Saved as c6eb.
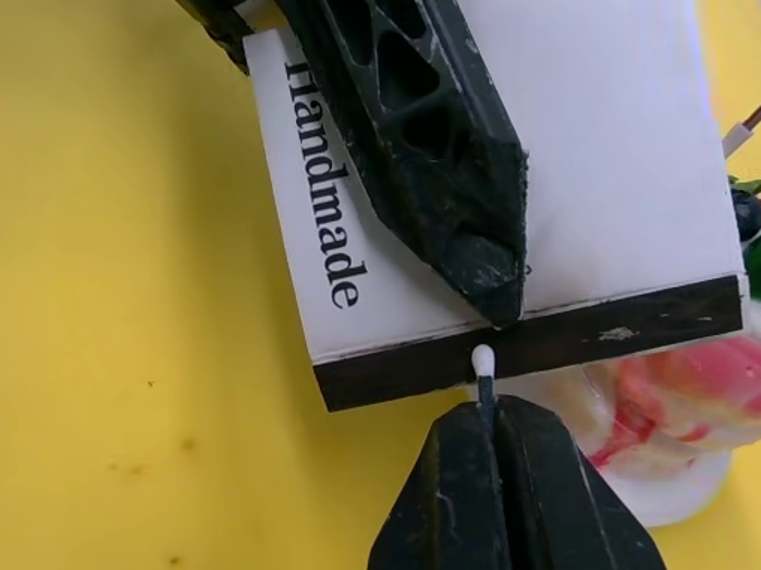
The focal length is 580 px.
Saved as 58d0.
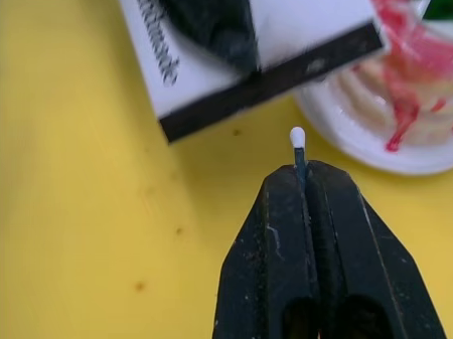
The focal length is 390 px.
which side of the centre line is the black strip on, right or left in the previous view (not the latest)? right
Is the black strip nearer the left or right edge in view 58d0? right
